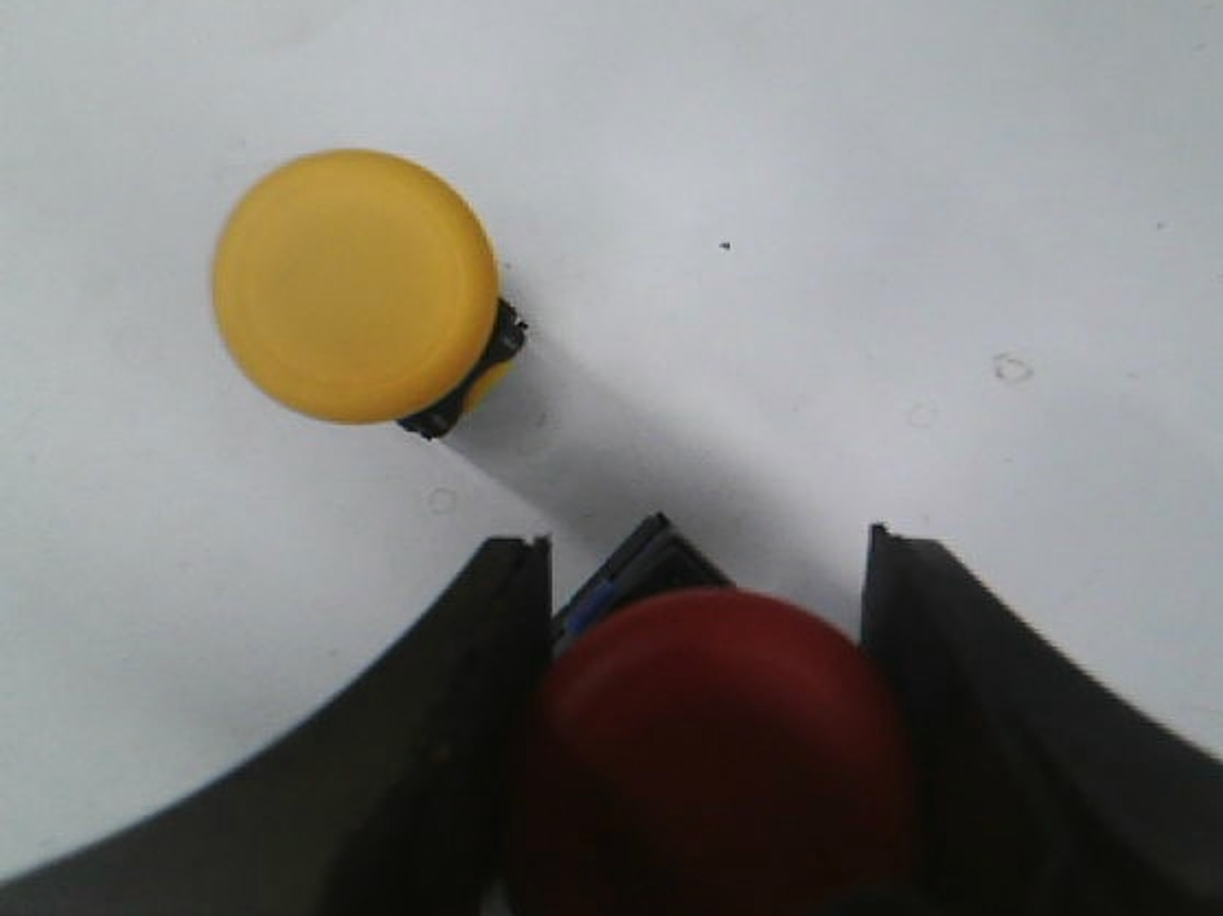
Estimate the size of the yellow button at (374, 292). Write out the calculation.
Real size ≈ 3.8 cm
Edge pixels: (220, 241), (490, 331)
Size in the image = √((490 - 220)² + (331 - 241)²) = 285 px
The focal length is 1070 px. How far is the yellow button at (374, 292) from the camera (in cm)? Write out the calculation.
Distance from the camera = focal length · real size / size in the image = 1070 · 3.8 / 285 = 14.3 cm
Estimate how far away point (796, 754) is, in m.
0.100
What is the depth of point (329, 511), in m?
0.221
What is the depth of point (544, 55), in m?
0.233
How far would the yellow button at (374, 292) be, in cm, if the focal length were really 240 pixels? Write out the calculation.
Distance from the camera = focal length · real size / size in the image = 240 · 3.8 / 285 = 3.2 cm
